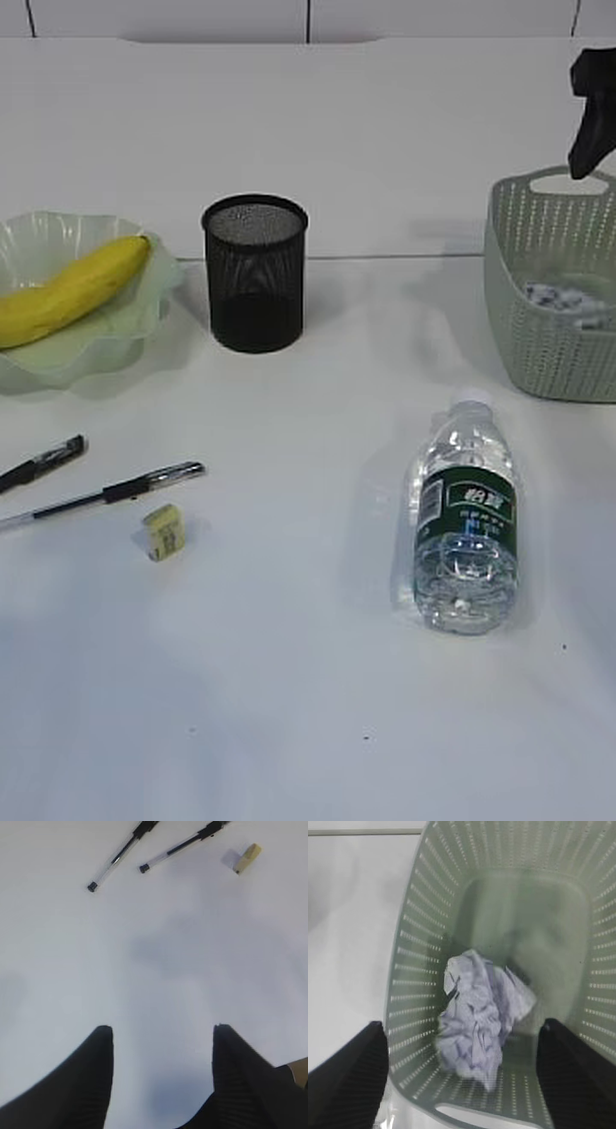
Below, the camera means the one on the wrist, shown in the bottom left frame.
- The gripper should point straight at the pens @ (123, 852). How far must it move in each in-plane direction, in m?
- left by 0.043m, then up by 0.062m
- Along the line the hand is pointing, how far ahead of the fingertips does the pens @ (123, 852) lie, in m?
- 0.275m
